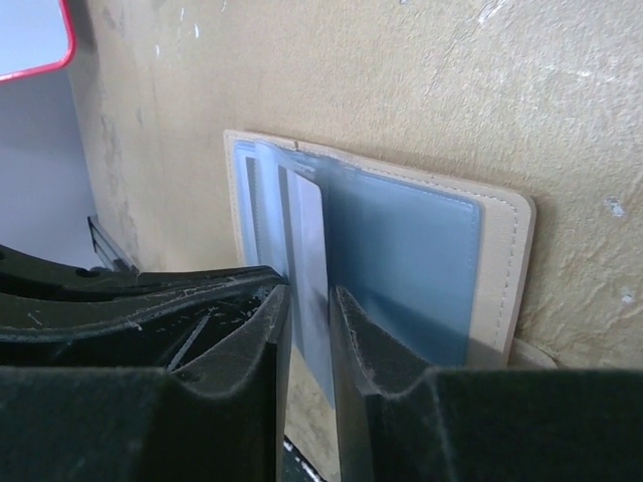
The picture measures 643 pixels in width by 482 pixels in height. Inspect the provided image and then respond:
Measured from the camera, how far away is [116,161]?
47.8 centimetres

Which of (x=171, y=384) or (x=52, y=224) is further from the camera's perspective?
(x=52, y=224)

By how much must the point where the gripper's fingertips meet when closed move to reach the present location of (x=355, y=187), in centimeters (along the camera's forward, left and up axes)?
(0.3, -1.6, 3.6)

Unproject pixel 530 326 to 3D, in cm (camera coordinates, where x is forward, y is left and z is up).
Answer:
(11.5, -5.5, -2.3)

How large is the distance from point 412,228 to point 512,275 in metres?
0.03

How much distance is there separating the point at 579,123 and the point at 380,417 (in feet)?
0.27

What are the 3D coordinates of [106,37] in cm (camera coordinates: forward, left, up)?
(39.2, 19.5, 18.4)

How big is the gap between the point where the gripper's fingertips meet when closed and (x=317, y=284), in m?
0.02

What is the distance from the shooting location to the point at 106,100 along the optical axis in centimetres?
44.8

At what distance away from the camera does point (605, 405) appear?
3.3cm

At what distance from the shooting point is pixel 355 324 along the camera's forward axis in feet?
0.34

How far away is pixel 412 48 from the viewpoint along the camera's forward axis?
12.6cm

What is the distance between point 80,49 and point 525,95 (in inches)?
21.29

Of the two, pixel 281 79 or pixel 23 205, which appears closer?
pixel 281 79

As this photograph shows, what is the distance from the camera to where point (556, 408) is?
0.03 m

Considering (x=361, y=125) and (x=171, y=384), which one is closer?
(x=171, y=384)

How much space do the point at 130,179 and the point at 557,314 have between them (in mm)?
427

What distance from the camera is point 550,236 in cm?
10.5

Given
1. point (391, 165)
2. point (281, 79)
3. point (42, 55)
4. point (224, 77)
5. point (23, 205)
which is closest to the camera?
point (391, 165)

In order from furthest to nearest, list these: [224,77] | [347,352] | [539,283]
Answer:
[224,77]
[539,283]
[347,352]

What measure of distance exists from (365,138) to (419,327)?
6.7 cm

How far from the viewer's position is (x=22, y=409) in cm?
3.2

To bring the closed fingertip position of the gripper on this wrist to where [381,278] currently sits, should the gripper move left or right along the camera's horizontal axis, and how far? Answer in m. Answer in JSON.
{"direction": "right", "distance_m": 0.025}

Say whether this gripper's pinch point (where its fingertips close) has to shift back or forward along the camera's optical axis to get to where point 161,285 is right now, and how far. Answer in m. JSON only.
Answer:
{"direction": "forward", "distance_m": 0.025}

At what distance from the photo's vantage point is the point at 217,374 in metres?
0.07

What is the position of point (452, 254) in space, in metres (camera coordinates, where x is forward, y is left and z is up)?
(0.126, -0.038, -0.004)

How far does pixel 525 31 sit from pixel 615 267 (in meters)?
0.06
